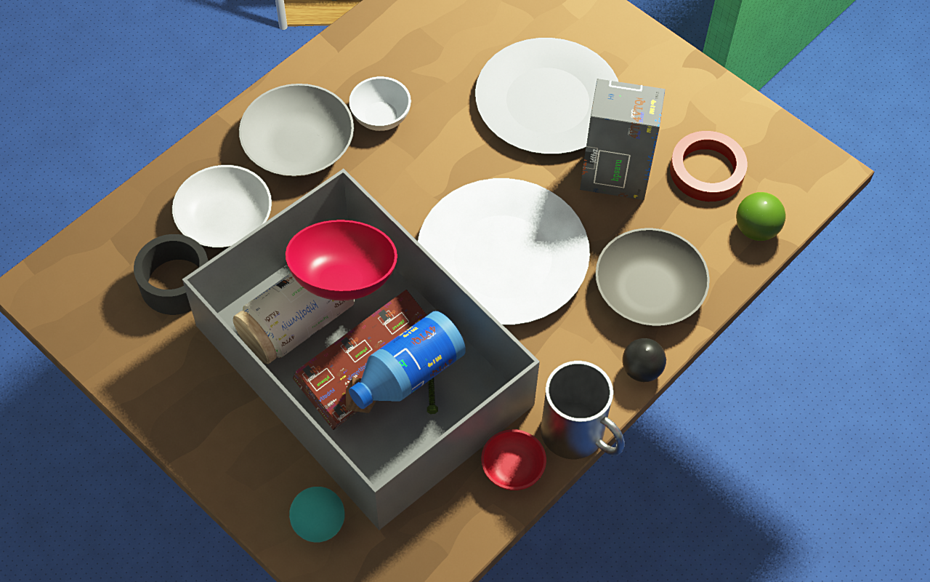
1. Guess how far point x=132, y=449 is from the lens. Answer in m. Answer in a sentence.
Its depth is about 2.57 metres.
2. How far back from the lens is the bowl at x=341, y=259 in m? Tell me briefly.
Estimated at 1.87 metres.
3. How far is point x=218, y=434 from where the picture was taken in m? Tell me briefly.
Maybe 1.84 metres.
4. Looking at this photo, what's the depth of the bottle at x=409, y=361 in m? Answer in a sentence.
I'd estimate 1.75 metres.
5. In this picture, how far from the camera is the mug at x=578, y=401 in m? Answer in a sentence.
That's 1.86 metres.
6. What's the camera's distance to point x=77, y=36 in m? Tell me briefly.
3.05 metres, roughly.
